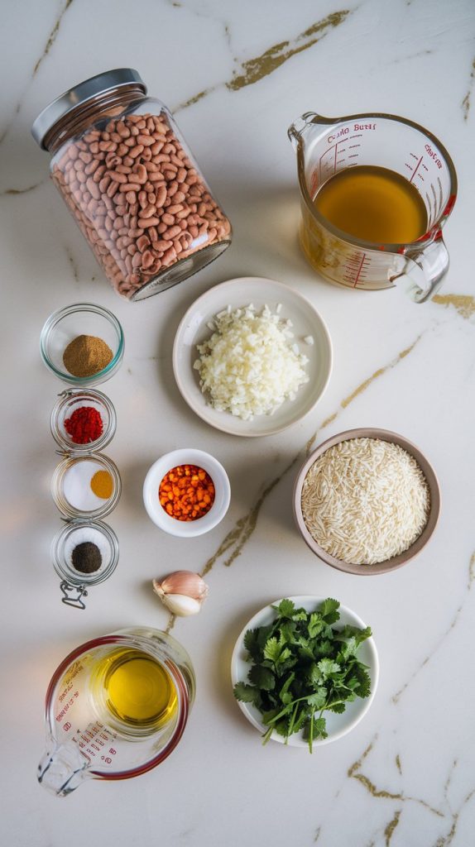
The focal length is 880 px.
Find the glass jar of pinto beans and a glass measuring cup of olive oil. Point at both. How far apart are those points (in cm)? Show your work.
Glass jar of pinto beans: pixel (131, 183), depth ≈ 65.3 cm
Glass measuring cup of olive oil: pixel (373, 202), depth ≈ 71.2 cm
Difference in the image plane ≈ 18.9 cm
Depth difference = 71.2 − 65.3 = 5.9 cm
Total distance = √(difference in the image plane² + depth difference²) = √(18.9² + 5.9²) = 19.8 cm
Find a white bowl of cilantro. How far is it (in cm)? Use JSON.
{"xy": [304, 670], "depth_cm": 70.2}
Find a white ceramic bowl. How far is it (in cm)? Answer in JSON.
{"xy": [299, 328], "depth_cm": 74.8}
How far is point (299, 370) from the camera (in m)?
0.736
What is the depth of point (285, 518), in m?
0.755
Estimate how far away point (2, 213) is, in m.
0.753
